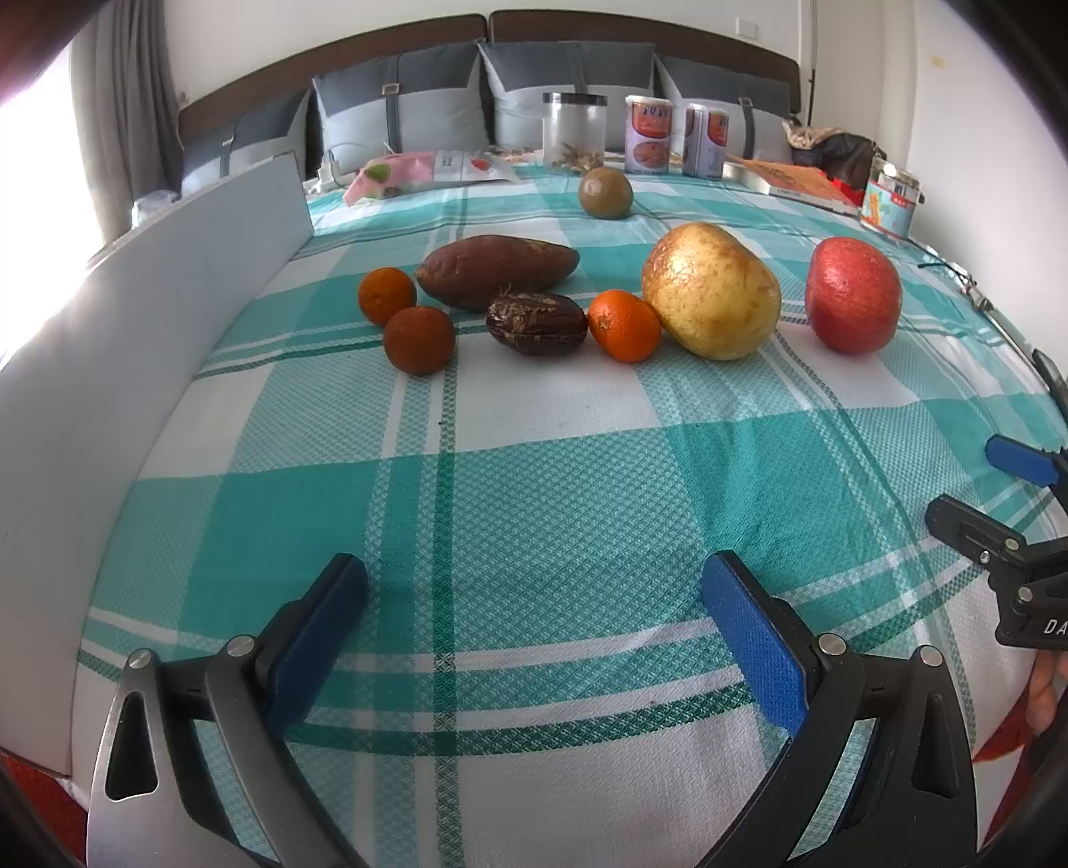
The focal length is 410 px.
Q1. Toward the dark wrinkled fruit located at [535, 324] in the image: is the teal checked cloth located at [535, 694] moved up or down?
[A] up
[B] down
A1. [A] up

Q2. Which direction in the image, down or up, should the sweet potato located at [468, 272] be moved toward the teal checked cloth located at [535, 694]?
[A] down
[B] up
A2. [A] down

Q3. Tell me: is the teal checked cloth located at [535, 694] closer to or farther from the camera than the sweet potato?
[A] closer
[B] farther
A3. [A] closer

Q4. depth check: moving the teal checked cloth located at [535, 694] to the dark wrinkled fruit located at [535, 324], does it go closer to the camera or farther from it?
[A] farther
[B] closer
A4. [A] farther

